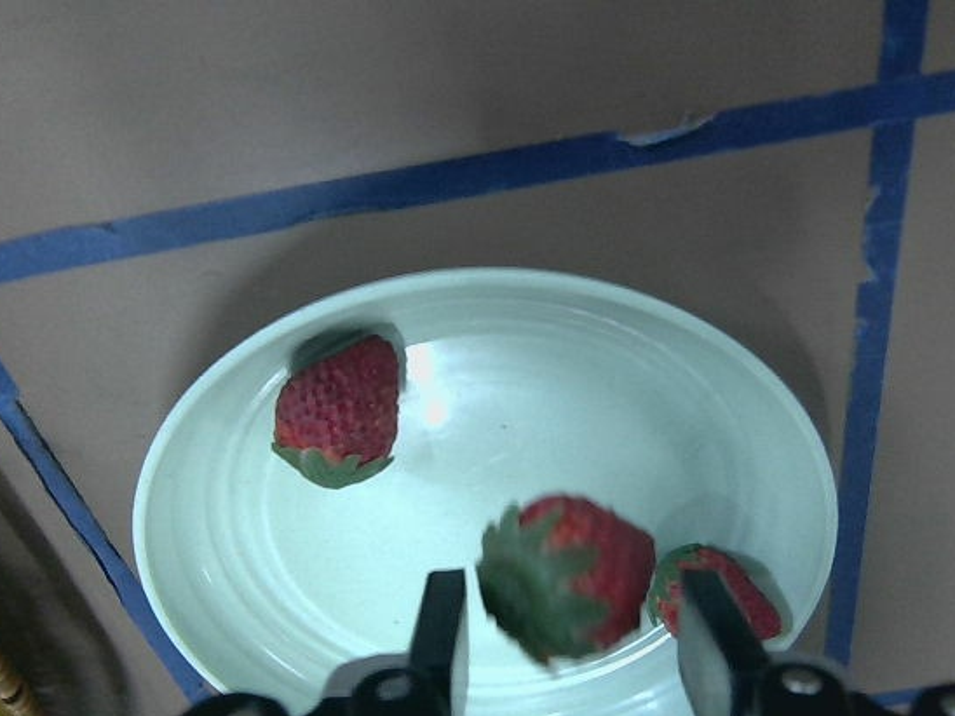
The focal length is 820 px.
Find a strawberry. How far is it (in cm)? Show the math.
Position in the image: (563, 570)
Edge pixels: (481, 558), (642, 601)
Apparent size = sqrt((642 - 481)^2 + (601 - 558)^2) = 167 px
True size ≈ 3.1 cm
Distance = focal length * true size / apparent size = 820 * 3.1 / 167 = 15.2 cm
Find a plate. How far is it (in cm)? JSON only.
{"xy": [551, 382], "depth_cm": 21.7}
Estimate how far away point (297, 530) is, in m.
0.245
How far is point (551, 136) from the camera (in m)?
0.185
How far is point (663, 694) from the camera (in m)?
0.282
